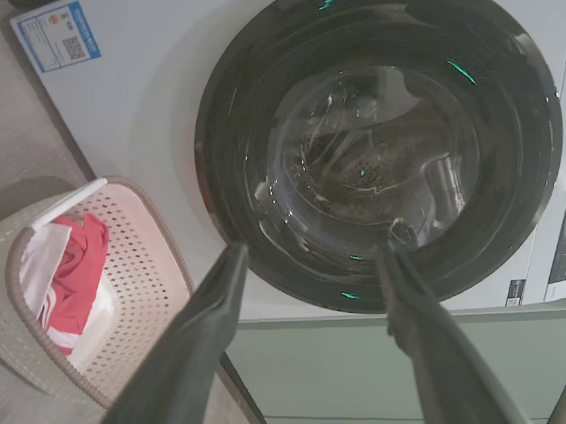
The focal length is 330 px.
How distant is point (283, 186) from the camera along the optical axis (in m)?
0.539

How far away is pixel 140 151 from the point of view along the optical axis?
0.554 metres

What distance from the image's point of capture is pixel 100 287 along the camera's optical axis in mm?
607

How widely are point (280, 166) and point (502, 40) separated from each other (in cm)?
32.8

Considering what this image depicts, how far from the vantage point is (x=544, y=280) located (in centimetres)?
50.9

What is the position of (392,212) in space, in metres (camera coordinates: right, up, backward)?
(0.175, 0.000, -0.525)

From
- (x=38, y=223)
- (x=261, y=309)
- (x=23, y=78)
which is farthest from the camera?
(x=261, y=309)

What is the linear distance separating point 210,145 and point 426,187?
0.319 meters

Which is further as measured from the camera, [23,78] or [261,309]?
[261,309]

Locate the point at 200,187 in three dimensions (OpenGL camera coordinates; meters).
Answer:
(-0.121, 0.036, -0.514)

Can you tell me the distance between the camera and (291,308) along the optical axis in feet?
2.225

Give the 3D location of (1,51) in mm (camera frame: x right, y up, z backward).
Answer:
(-393, 225, -490)

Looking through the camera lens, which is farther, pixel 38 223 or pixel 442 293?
pixel 442 293

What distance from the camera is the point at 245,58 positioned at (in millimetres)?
403

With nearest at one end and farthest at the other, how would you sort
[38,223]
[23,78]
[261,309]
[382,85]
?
[38,223] → [382,85] → [23,78] → [261,309]

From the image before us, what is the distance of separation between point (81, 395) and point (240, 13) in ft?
1.681

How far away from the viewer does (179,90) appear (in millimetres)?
481

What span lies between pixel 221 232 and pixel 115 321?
0.249 meters

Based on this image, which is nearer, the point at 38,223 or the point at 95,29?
the point at 38,223

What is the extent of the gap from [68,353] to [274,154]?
1.332 feet

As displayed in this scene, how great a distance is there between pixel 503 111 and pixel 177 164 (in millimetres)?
469

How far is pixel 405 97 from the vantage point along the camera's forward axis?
0.427 m

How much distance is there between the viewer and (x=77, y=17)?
18.18 inches
